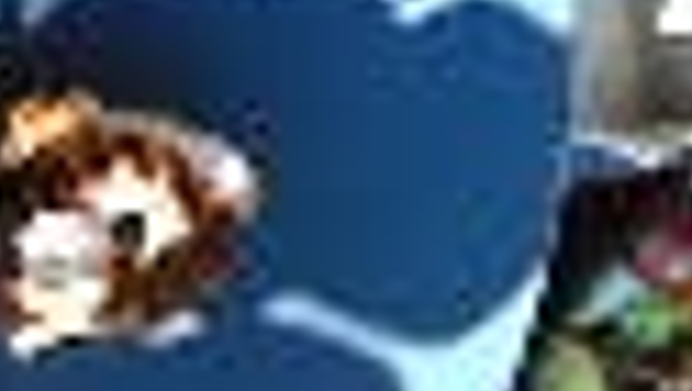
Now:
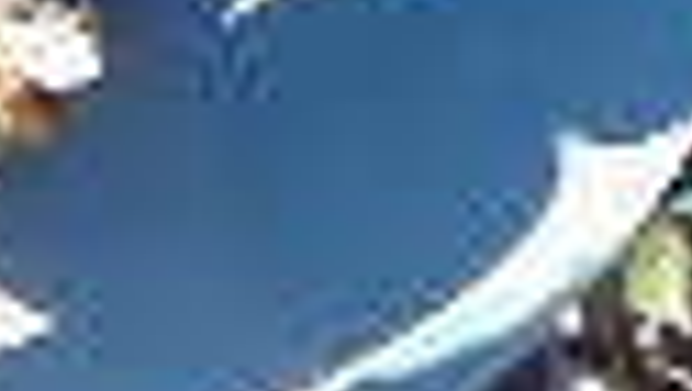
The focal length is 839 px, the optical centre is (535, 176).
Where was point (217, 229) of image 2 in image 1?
out of view
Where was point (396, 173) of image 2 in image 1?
out of view
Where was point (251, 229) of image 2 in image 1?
out of view
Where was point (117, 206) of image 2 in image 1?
out of view
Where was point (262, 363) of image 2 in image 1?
out of view
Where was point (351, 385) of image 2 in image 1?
out of view
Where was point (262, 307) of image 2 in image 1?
out of view
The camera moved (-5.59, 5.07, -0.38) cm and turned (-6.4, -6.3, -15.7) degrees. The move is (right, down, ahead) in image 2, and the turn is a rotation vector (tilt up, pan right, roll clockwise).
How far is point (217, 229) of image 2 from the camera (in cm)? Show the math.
Same point in image 1: out of view, so can't triangulate
Estimated depth ≈ 36.3 cm
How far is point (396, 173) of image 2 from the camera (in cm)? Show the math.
Same point in image 1: out of view, so can't triangulate
Estimated depth ≈ 40.3 cm
